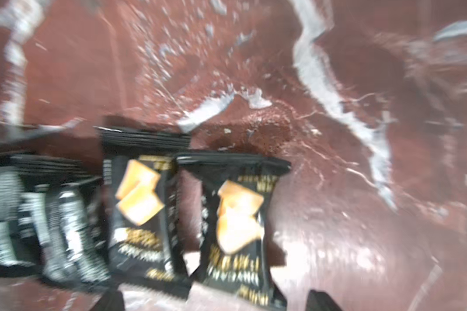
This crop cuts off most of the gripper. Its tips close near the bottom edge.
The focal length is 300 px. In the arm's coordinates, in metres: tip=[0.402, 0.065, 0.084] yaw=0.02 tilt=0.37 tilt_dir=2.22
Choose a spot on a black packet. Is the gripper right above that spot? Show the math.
Black packet: pixel (239, 178)
Going straight down, the gripper lands at: (234, 242)
Offset right in the picture ~ 0.002 m
Offset up in the picture ~ 0.028 m
Picture right, in the arm's axes = (cos(yaw), sin(yaw)) = (cos(0.02), sin(0.02)) = (1.000, 0.020)
Picture up, in the arm's axes = (-sin(yaw), cos(yaw)) = (-0.020, 1.000)
Move = offset right * picture right + offset up * picture up = 0.002 * (1.000, 0.020) + 0.028 * (-0.020, 1.000) = (0.001, 0.028) m
New position = tip + move = (0.402, 0.065) + (0.001, 0.028) = (0.403, 0.093) m
Length of the move = sqrt(0.001**2 + 0.028**2) = 0.028 m
Lined up (within 0.02 m)? 0.028 >= 0.02, so no
